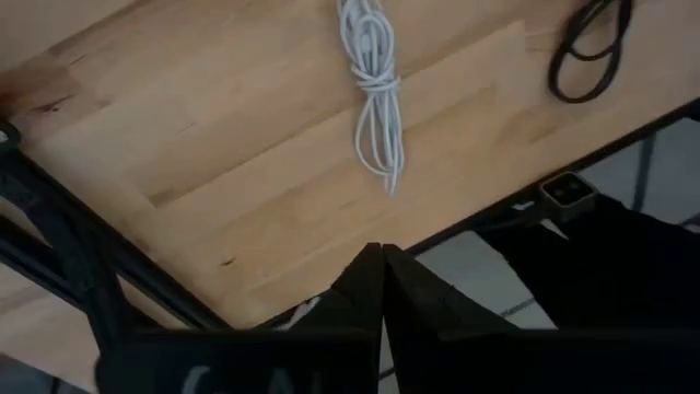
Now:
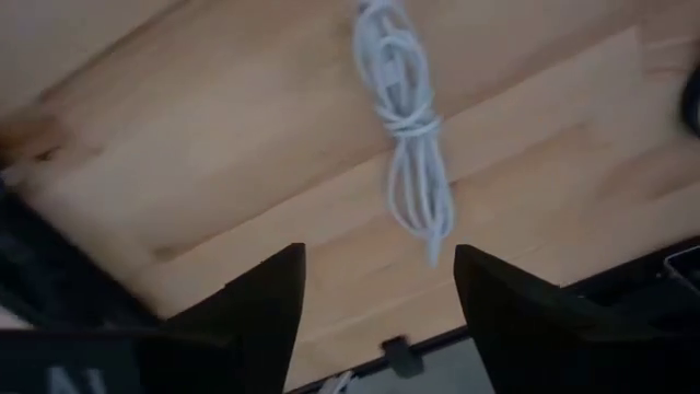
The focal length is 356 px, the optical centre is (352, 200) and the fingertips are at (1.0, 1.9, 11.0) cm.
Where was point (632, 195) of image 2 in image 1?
[519, 140]
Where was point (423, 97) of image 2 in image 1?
[390, 62]
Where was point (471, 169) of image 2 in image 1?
[414, 121]
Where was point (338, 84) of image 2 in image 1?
[317, 51]
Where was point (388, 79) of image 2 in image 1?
[364, 47]
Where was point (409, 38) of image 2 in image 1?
[381, 17]
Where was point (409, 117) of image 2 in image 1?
[378, 76]
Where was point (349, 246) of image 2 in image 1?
[323, 185]
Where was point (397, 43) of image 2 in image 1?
[373, 20]
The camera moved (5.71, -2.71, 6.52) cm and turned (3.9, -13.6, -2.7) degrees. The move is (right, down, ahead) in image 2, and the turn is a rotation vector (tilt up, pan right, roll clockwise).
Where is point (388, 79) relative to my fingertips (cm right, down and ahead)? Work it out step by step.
Match in image 1: (364, 47)
Lens distortion: small
Without the rotation = (364, 47) rotated by (-3.9, 13.6, 2.7) degrees = (456, 72)
Disparity in x = 456 - 388 = 68 px
Pixels from centre = 456 - 352 = 104 px
Depth = (focal length * move right - pixels from centre * move ahead) / disparity = (356 * 5.71 - 104 * 6.52) / 68 = (2032.76 - 678.08) / 68 = 1354.68 / 68 = 19.9 cm
Right of the camera = (x - centre x) * depth / focal length = (388 - 352) * 19.9 / 356 = 2.0 cm
Down from the camera = (y - centre y) * depth / focal length = (79 - 200) * 19.9 / 356 = -6.8 cm
From the fingertips = (right, down, depth) - fingertips = (2.0, -6.8, 19.9) - (1.0, 1.9, 11.0) = (1.0, -8.7, 8.9) cm
Would closing now pinch that exact spot? no
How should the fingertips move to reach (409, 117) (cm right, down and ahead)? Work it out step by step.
Match in image 1: (378, 76)
Lens distortion: small
Without the rotation = (378, 76) rotated by (-3.9, 13.6, 2.7) degrees = (470, 101)
Disparity in x = 470 - 409 = 61 px
Pixels from centre = 470 - 352 = 118 px
Depth = (focal length * move right - pixels from centre * move ahead) / disparity = (356 * 5.71 - 118 * 6.52) / 61 = (2032.76 - 769.36) / 61 = 1263.4 / 61 = 20.7 cm
Right of the camera = (x - centre x) * depth / focal length = (409 - 352) * 20.7 / 356 = 3.3 cm
Down from the camera = (y - centre y) * depth / focal length = (117 - 200) * 20.7 / 356 = -4.8 cm
From the fingertips = (right, down, depth) - fingertips = (3.3, -4.8, 20.7) - (1.0, 1.9, 11.0) = (2.3, -6.7, 9.7) cm
Would closing now pinch that exact spot? no
